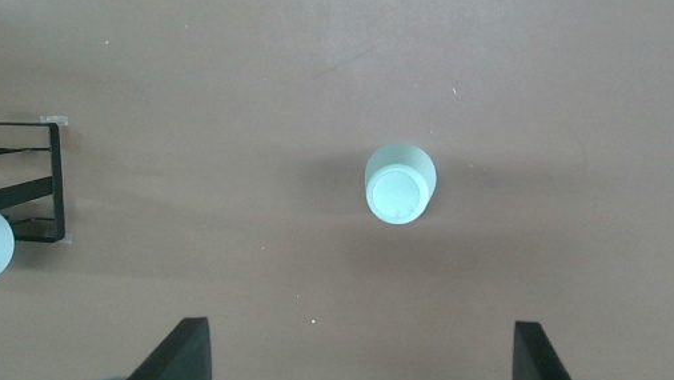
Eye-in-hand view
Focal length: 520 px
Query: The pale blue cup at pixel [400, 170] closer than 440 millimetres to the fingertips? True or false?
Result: true
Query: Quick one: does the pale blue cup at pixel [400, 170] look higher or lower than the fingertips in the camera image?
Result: higher
